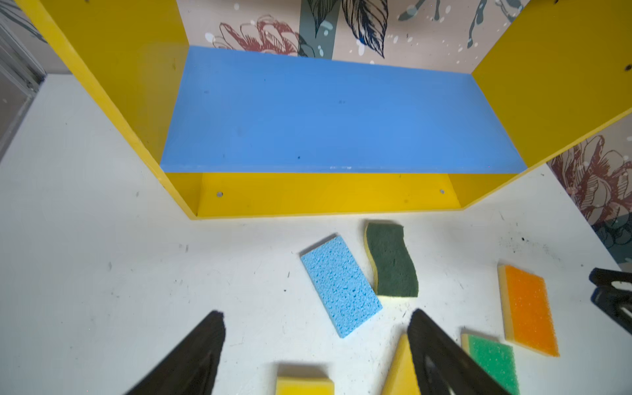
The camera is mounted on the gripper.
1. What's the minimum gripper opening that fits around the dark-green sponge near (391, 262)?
0.066 m
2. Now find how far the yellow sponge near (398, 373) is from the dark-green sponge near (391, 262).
0.135 m
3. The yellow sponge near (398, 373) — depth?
0.288 m
